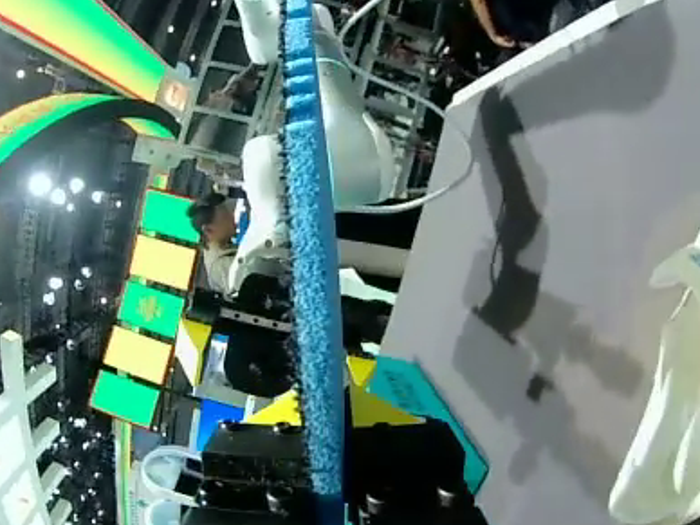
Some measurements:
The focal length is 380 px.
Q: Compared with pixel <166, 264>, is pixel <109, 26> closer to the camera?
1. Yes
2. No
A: 1.
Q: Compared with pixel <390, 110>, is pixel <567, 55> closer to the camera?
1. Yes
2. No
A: 1.
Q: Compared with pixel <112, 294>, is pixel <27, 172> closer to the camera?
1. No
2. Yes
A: 2.
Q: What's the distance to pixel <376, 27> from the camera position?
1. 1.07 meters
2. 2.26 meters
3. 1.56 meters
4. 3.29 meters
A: 2.
